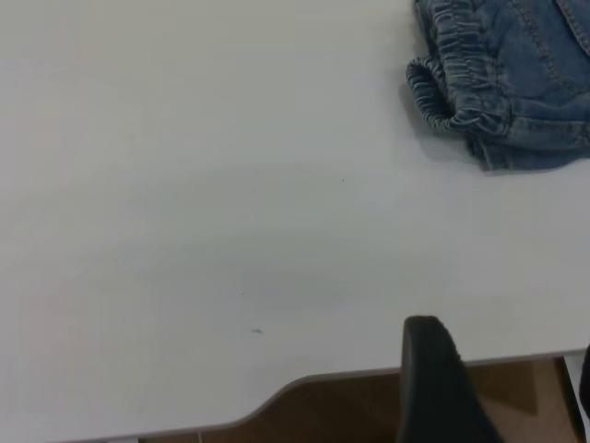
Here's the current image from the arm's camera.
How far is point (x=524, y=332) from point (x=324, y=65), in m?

~0.320 m

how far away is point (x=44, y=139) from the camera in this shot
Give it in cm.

About 52.9 cm from the camera.

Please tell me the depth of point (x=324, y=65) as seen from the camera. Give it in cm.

Point (x=324, y=65) sits about 57.3 cm away.

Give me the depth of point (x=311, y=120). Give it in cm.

Roughly 53.4 cm from the viewpoint.

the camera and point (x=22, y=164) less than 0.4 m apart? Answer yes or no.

no

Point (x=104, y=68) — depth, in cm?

57.9 cm, roughly.

